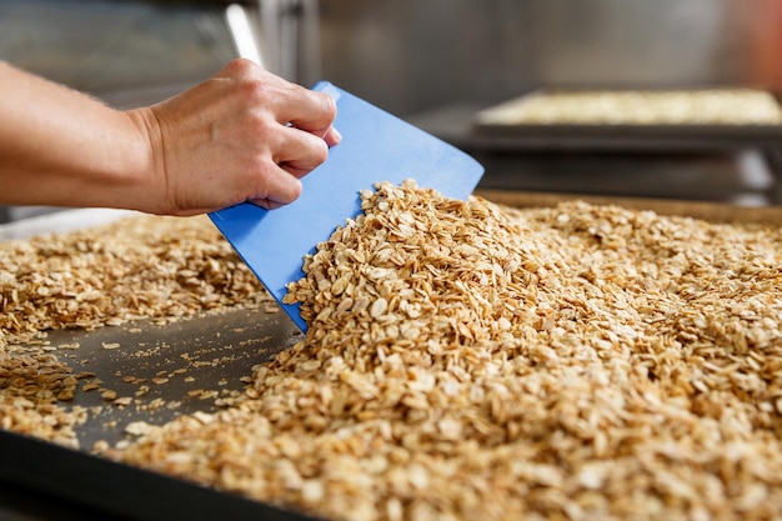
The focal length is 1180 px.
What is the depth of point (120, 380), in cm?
72.9
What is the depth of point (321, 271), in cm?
75.4
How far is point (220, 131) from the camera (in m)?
0.73
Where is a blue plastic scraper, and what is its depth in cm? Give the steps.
Location: (340, 190)
Edges: (240, 255), (430, 135)
Size in the image = sqrt((430 - 240)**2 + (255 - 135)**2) = 225 px
Real size ~ 15.5 cm
Distance from the camera = focal length * real size / size in the image = 1180 * 15.5 / 225 = 81.3 cm
